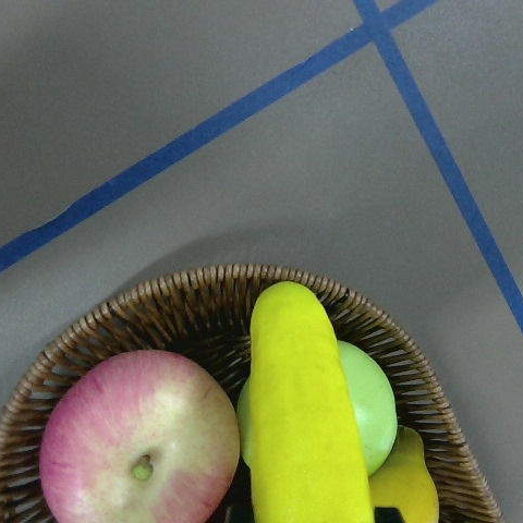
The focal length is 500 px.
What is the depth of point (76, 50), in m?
0.243
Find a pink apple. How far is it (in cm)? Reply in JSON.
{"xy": [140, 437], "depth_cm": 19.5}
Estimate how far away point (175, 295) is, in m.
0.233
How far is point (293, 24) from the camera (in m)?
0.256
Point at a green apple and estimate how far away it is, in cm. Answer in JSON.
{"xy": [377, 402], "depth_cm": 22.3}
